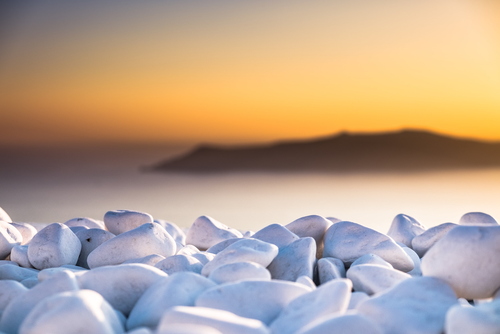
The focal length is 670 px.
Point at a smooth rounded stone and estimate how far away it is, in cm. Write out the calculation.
Pixel: (253, 297)
Opposite edges: (196, 300), (312, 289)
Size in the image = sqrt((312 - 196)^2 + (300 - 289)^2) = 117 px
Actual size ≈ 6.0 cm
Depth = focal length * actual size / size in the image = 670 * 6.0 / 117 = 34.4 cm
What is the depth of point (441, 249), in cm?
36.3
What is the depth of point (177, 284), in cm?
35.6
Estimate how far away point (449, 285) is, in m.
0.358
